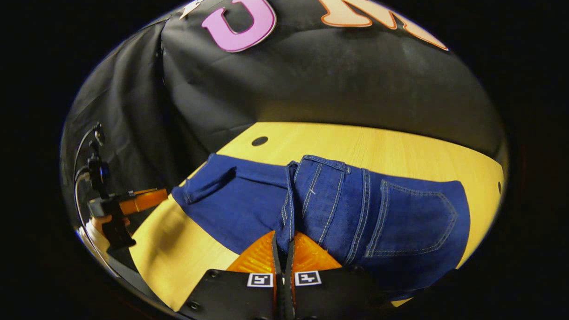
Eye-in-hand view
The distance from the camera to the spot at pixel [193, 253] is 22 cm.
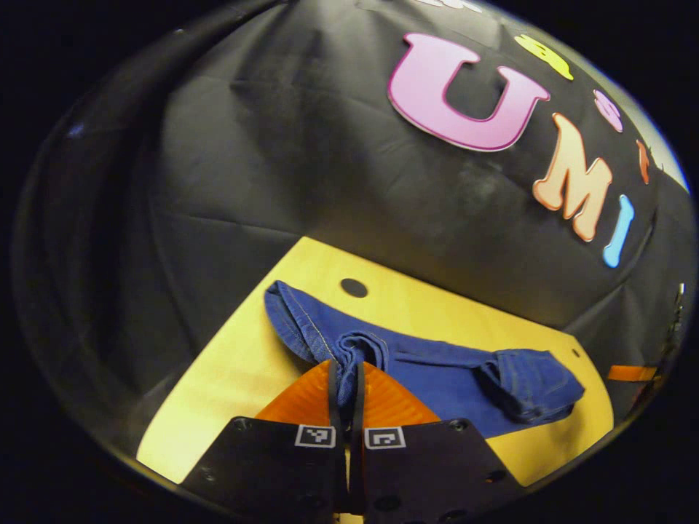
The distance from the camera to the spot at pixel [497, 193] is 38 cm.
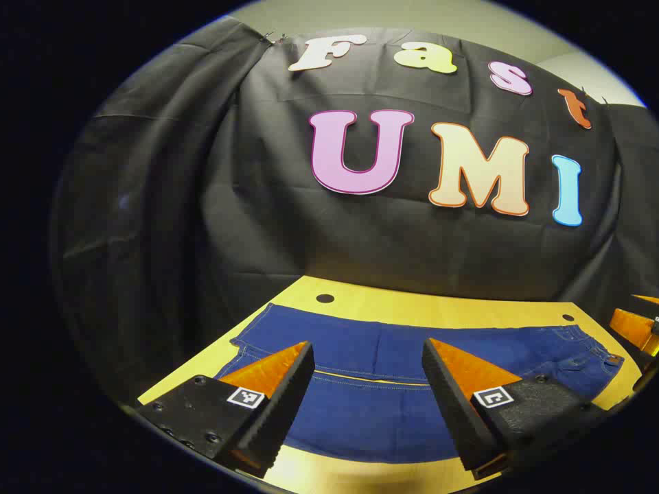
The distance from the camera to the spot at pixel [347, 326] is 42 cm.
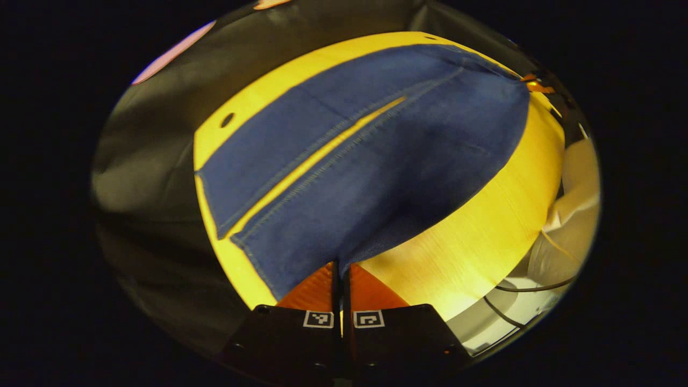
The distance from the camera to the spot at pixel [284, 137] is 24 cm.
